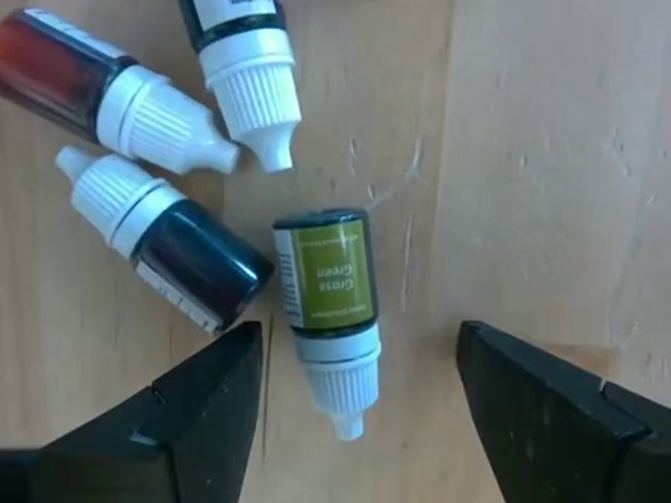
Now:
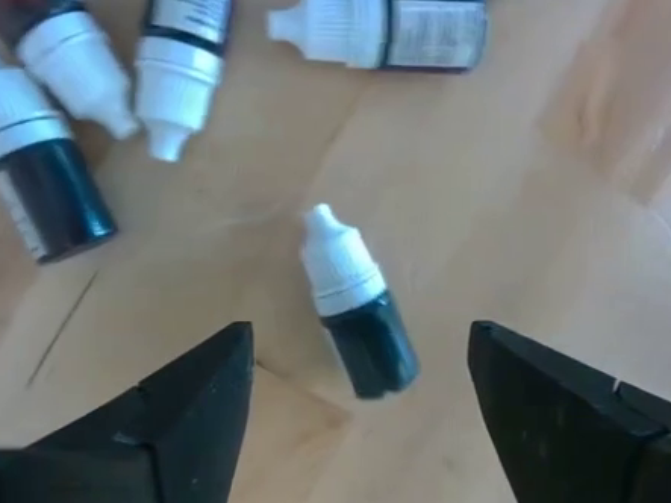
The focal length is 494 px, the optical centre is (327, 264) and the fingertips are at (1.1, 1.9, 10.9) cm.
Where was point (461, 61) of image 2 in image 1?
out of view
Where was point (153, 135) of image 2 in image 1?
[257, 150]
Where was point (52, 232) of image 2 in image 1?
[213, 300]
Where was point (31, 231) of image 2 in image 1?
[193, 307]
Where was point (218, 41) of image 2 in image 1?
[272, 10]
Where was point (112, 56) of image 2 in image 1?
[181, 93]
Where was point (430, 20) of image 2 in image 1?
out of view
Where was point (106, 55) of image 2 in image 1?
[175, 94]
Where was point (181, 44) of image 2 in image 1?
[237, 36]
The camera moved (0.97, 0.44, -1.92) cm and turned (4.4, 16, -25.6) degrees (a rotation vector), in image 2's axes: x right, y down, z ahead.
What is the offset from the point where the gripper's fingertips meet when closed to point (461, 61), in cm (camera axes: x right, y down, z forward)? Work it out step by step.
Match in image 1: out of view, so can't triangulate
Depth by eye ~ 11.6 cm
Right of the camera = (x - centre x) * depth / focal length = (461 - 327) * 11.6 / 494 = 3.1 cm
Down from the camera = (y - centre y) * depth / focal length = (61 - 264) * 11.6 / 494 = -4.8 cm
From the fingertips = (right, down, depth) - fingertips = (3.1, -4.8, 11.6) - (1.1, 1.9, 10.9) = (2.0, -6.7, 0.7) cm
If I closed now, would that point be between the fingertips? no
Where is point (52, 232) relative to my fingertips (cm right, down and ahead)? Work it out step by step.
Match in image 1: (213, 300)
Lens distortion: small
Corrected for the turn = (213, 300) rotated by (-4.4, -16, 25.6) degrees = (43, 251)
Shift in y = 251 - 232 = 19 px
Pixels from centre = 251 - 264 = -13 px
Depth = (focal length * move down - pixels from centre * move ahead) / shift = (494 * 0.44 - (-13) * (-1.92)) / 19 = (217.36 - 24.96) / 19 = 192.4 / 19 = 10.1 cm
Right of the camera = (x - centre x) * depth / focal length = (52 - 327) * 10.1 / 494 = -5.6 cm
Down from the camera = (y - centre y) * depth / focal length = (232 - 264) * 10.1 / 494 = -0.7 cm
From the fingertips = (right, down, depth) - fingertips = (-5.6, -0.7, 10.1) - (1.1, 1.9, 10.9) = (-6.7, -2.6, -0.8) cm
If I closed now, would that point be between the fingertips? no
